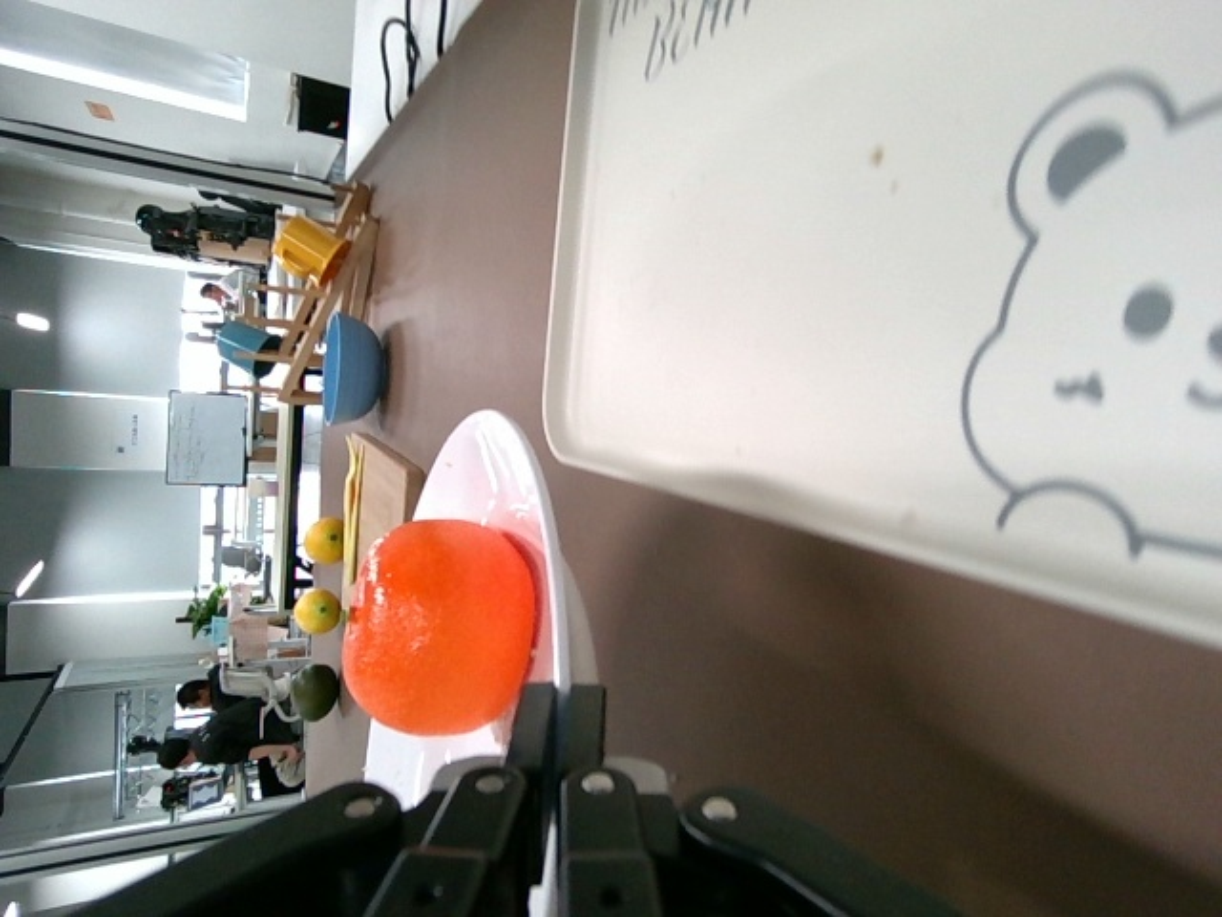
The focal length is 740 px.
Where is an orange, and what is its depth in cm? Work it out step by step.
Position in the image: (440, 635)
Endpoints: (421, 735), (459, 522)
Apparent size = sqrt((459 - 421)**2 + (735 - 522)**2) = 216 px
True size ~ 6.7 cm
Depth = focal length * true size / apparent size = 740 * 6.7 / 216 = 23.0 cm
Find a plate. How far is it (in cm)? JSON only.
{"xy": [485, 478], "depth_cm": 26.1}
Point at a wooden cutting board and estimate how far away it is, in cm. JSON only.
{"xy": [388, 482], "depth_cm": 75.0}
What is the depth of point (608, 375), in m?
0.360
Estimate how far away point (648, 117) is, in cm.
33.5
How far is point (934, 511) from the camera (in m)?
0.191
